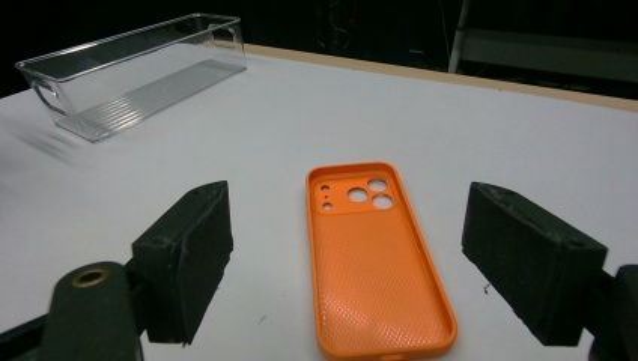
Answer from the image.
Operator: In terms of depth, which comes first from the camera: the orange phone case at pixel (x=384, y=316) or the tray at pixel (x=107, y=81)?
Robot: orange phone case
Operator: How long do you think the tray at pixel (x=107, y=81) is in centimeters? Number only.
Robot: 25.4
